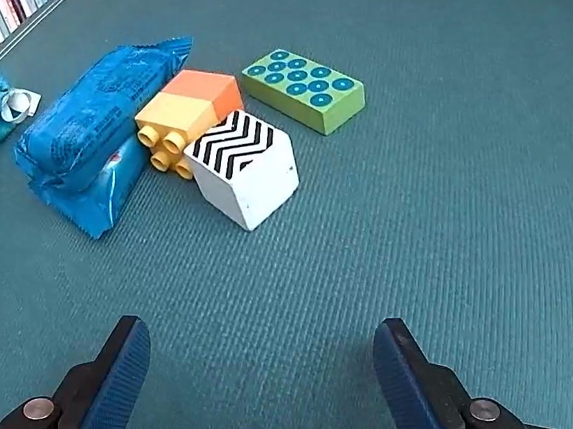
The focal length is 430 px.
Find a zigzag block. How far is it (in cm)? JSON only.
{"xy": [248, 168], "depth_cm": 15.0}
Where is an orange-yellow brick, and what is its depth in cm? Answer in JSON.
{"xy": [189, 112], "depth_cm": 17.6}
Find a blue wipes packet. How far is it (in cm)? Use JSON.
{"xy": [98, 126], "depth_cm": 16.4}
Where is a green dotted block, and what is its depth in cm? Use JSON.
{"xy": [304, 88], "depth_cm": 19.6}
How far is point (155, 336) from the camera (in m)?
0.15
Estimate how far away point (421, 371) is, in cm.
8.7
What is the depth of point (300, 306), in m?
0.14
